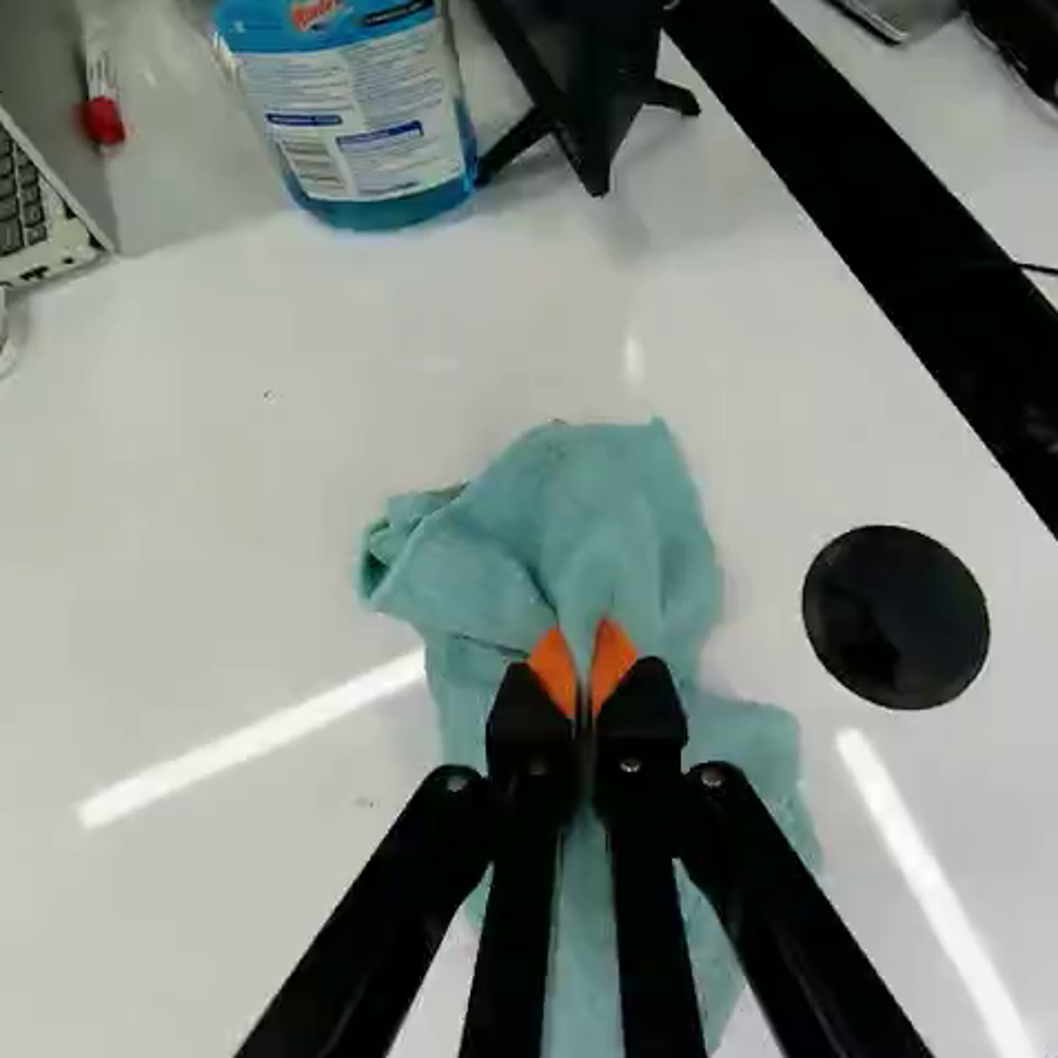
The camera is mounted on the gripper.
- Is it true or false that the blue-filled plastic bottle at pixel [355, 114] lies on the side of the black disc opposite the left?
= false
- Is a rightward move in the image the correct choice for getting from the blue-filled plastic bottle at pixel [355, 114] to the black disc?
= yes
